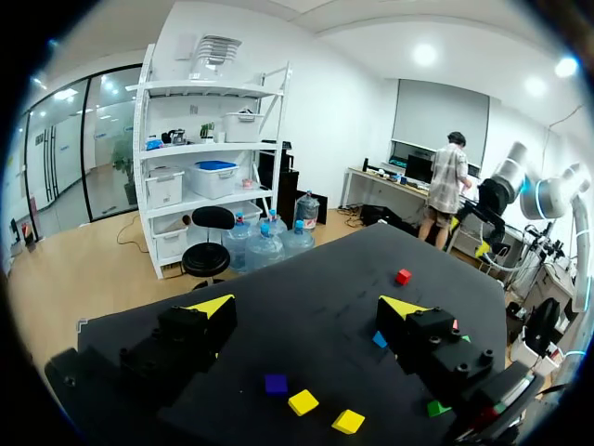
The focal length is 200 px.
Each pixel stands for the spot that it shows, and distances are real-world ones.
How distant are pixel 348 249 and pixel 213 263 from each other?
2.592ft

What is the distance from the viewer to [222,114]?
1.44m

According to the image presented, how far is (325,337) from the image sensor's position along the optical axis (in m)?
0.32

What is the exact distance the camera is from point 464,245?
2237mm

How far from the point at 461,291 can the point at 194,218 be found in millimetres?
1395

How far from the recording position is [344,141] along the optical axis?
8.141ft

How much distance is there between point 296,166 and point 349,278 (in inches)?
77.22

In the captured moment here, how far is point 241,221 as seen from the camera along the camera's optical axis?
140.0cm

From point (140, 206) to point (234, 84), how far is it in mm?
1081

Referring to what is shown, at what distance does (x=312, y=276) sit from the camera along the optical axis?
481 millimetres

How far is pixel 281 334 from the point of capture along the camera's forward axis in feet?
1.04

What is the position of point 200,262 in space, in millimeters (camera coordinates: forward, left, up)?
(1002, 612, -204)

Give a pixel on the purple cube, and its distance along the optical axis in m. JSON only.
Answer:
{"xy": [275, 384], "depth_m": 0.202}

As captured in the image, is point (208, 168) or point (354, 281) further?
point (208, 168)

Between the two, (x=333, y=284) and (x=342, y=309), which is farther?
(x=333, y=284)

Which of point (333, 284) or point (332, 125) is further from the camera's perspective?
point (332, 125)

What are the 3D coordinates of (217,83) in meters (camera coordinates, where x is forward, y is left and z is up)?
(0.995, 0.621, 1.013)

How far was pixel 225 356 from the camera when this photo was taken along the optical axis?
0.823ft
